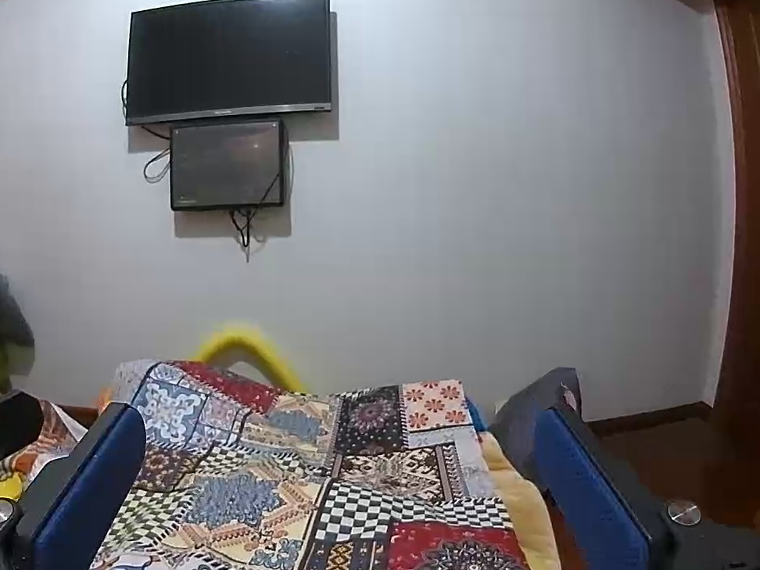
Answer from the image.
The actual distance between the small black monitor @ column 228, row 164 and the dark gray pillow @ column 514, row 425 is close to 131 centimetres.
